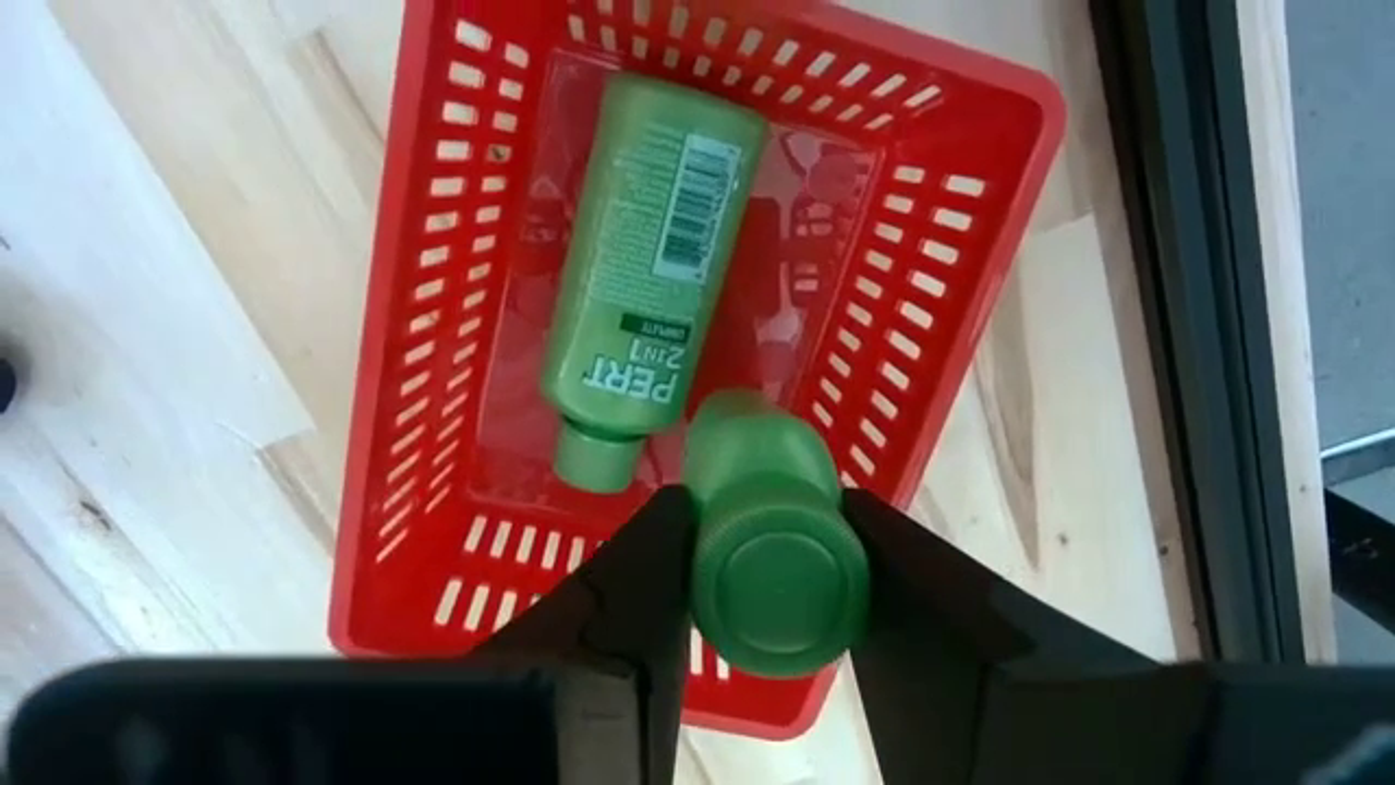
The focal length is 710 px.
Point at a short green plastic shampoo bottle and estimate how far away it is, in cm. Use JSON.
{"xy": [681, 140], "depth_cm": 15.1}
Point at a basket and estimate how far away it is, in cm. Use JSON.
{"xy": [912, 123], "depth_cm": 15.4}
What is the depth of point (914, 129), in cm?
15.6
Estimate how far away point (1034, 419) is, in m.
0.21
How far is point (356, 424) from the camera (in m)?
0.14
